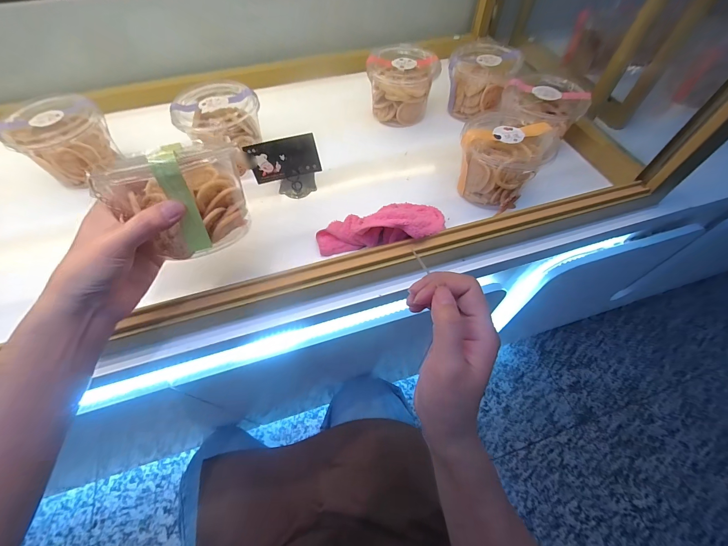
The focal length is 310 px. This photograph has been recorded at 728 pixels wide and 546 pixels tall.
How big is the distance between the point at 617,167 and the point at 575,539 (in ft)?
2.68

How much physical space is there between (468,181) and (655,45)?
0.37 meters

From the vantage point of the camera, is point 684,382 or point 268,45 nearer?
point 268,45

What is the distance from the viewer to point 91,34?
2.080 feet

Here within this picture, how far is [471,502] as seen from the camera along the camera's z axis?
0.24 meters

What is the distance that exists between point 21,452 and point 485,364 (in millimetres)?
352

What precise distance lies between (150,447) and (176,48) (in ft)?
3.28

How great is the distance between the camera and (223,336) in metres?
0.35

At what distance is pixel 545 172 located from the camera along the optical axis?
47.3 cm

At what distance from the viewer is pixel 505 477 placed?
2.564 feet

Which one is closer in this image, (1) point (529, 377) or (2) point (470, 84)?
(2) point (470, 84)

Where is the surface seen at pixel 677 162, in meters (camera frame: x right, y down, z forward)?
(0.380, -0.134, 0.376)

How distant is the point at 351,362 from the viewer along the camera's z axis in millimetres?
899

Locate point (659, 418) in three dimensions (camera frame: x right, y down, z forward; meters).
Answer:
(0.807, 0.398, 0.847)

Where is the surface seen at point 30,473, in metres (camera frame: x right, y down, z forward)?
(-0.261, 0.157, 0.243)

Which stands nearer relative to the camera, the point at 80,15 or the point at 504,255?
the point at 504,255

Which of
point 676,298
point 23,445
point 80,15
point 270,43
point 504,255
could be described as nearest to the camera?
point 23,445

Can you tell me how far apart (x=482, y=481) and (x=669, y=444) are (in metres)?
0.95

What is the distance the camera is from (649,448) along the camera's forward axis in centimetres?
81.1

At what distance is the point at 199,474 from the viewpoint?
1.861ft

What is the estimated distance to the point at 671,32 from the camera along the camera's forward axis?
17.62 inches

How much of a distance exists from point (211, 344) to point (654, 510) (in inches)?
42.03

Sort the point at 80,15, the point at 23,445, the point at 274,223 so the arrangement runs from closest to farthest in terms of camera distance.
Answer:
the point at 23,445 → the point at 274,223 → the point at 80,15
